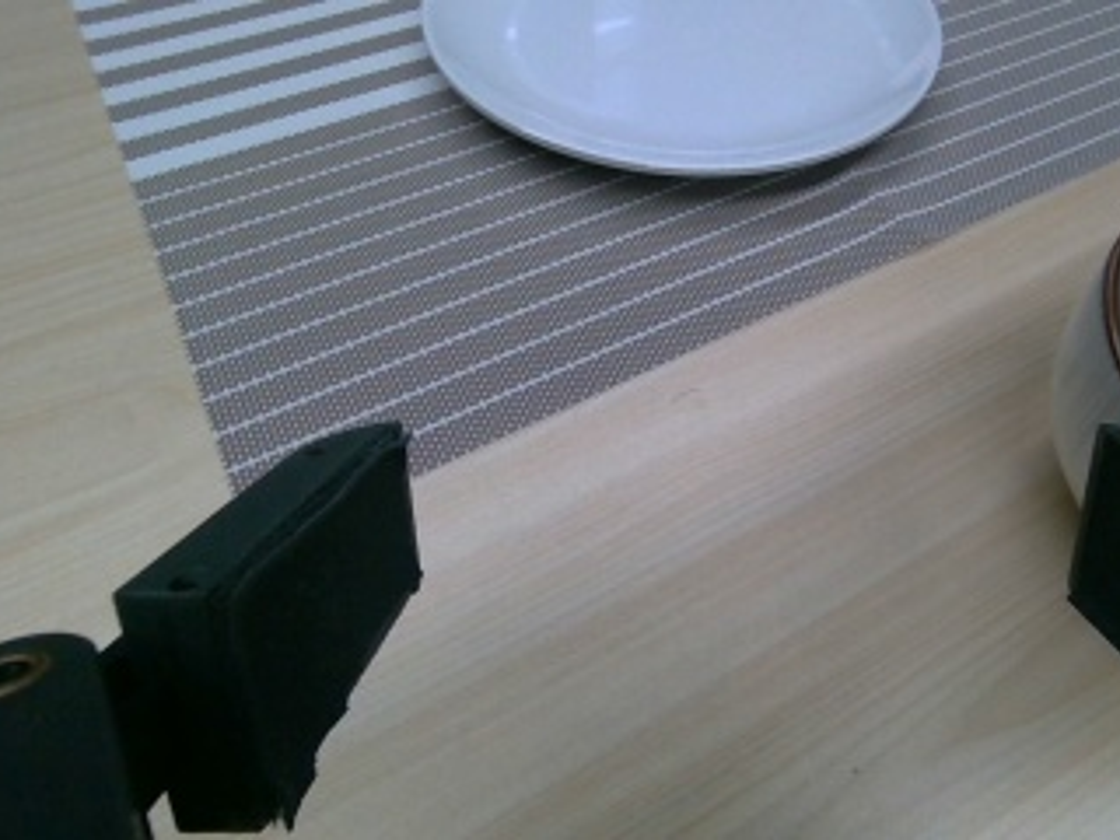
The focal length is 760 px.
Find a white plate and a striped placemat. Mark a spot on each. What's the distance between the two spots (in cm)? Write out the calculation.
White plate: at (656, 85), depth ≈ 28.7 cm
Striped placemat: at (435, 278), depth ≈ 23.8 cm
Offset in the image plane ≈ 10.7 cm
Depth offset = 28.7 - 23.8 = 4.9 cm
Total distance = √(offset in the image plane² + depth offset²) = √(10.7² + 4.9²) = 11.8 cm
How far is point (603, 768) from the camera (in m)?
0.167
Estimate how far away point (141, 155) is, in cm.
26.1
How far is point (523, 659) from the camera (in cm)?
17.9
